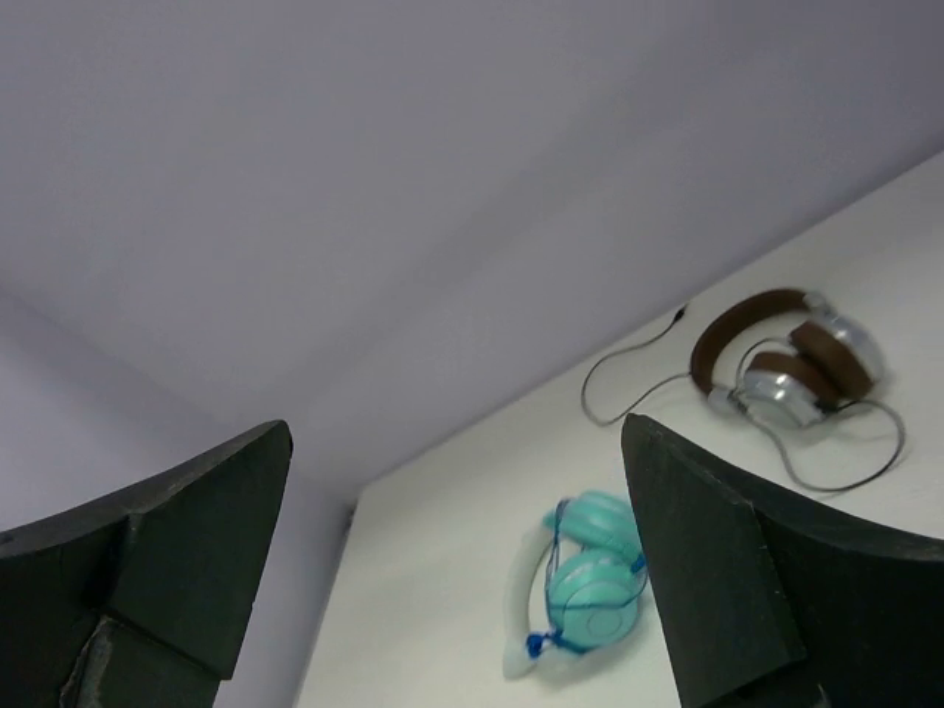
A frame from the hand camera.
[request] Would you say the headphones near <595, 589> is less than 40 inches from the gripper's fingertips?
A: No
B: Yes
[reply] B
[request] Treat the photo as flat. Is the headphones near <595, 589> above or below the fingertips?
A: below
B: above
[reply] A
